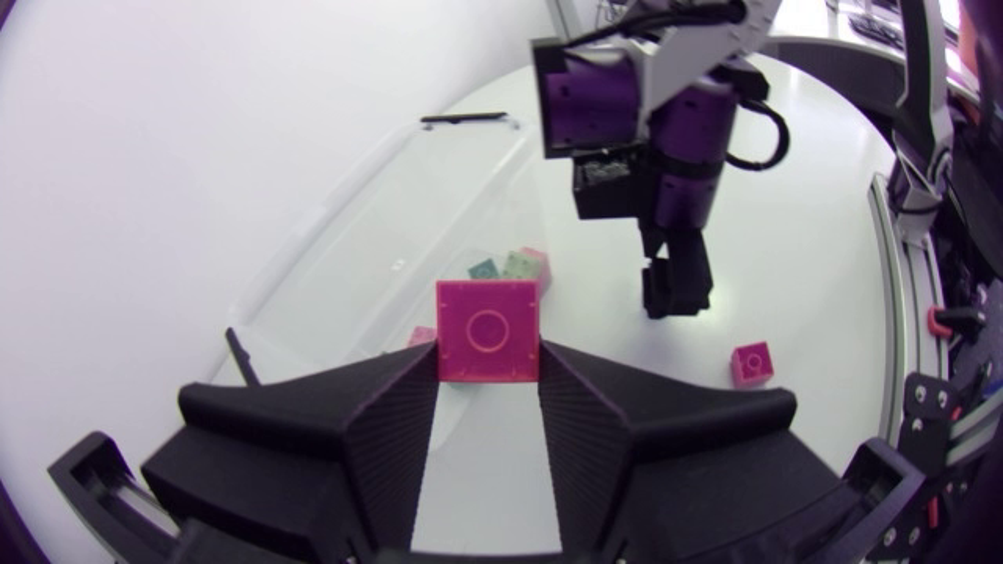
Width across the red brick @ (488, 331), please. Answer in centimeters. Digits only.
3.0

